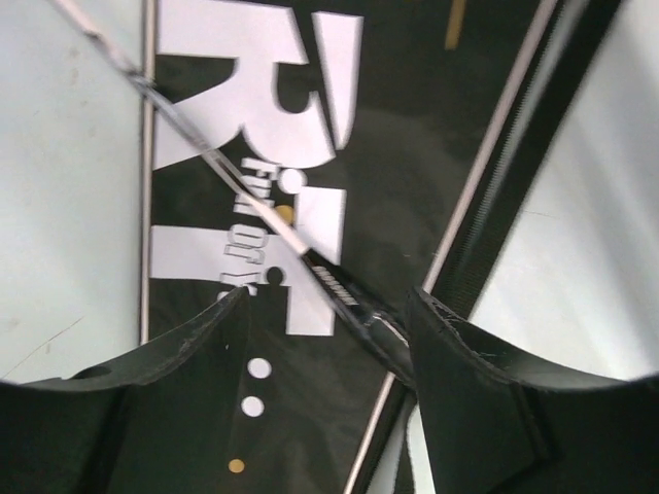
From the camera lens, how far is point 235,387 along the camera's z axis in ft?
0.404

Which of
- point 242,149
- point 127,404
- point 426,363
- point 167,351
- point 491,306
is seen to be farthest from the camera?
point 491,306

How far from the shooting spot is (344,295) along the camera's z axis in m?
0.221

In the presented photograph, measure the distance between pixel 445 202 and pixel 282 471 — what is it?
18.3cm

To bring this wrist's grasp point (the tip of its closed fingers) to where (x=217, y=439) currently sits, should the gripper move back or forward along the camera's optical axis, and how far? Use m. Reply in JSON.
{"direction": "back", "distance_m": 0.045}

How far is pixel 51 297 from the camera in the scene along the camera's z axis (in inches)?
8.92

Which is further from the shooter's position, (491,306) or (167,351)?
(491,306)

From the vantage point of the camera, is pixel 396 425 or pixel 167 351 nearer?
pixel 167 351

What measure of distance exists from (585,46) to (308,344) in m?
0.226

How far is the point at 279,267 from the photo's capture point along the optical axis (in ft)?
0.723

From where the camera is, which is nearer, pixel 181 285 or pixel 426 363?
pixel 426 363

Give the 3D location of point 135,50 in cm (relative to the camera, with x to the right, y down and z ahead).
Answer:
(-10.5, -10.5, 21.2)

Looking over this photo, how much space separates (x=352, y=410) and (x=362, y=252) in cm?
9.3

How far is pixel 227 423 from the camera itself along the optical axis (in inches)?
4.50

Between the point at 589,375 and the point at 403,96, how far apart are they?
0.176m

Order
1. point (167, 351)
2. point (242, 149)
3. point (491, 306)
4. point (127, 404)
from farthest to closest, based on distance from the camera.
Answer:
1. point (491, 306)
2. point (242, 149)
3. point (167, 351)
4. point (127, 404)

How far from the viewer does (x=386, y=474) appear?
9.55 inches

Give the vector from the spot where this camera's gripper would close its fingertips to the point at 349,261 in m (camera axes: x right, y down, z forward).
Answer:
(0.012, -0.009, 0.072)

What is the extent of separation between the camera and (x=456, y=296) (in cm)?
23.2

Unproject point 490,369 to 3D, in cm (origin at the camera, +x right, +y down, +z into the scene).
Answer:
(3.0, 2.3, 7.5)

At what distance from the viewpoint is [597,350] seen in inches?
9.50

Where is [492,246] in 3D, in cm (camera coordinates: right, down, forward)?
(9.4, 0.0, 23.0)

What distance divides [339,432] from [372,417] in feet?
0.070

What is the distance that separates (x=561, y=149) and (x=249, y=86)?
179 millimetres

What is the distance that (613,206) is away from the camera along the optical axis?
231 millimetres

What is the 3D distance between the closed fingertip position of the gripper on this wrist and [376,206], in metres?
0.084

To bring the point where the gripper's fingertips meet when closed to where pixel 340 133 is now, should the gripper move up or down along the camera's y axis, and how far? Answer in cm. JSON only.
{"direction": "up", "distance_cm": 7.8}
